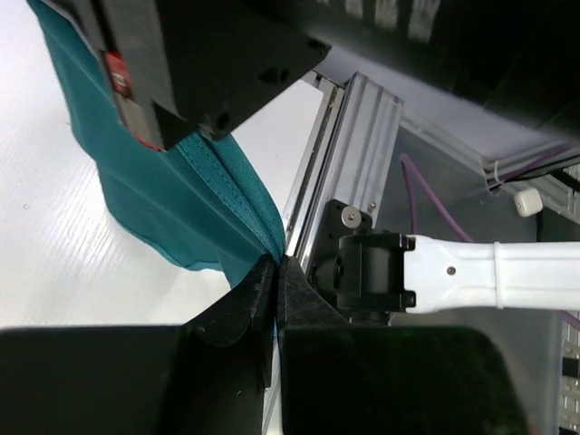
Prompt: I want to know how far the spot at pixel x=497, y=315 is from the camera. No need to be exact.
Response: 22 inches

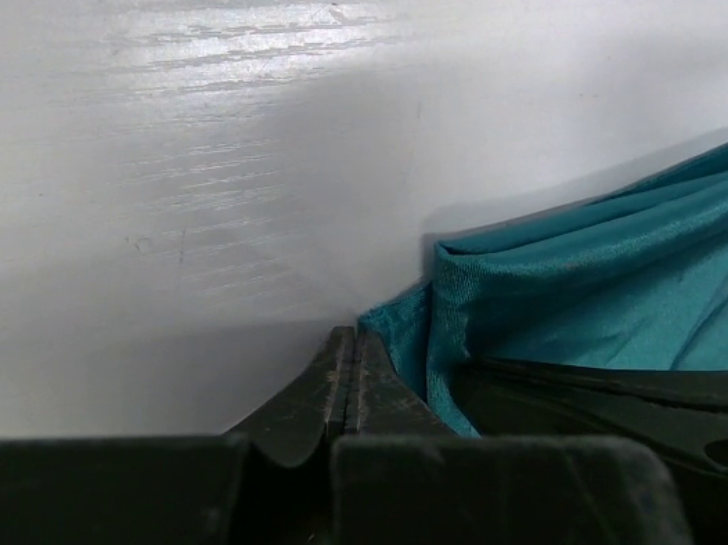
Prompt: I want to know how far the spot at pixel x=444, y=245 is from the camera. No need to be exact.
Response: 6 inches

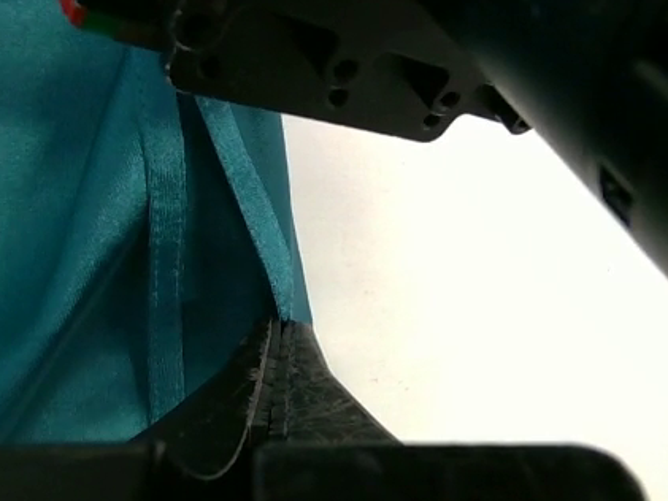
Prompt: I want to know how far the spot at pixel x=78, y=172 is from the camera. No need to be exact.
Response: 5 inches

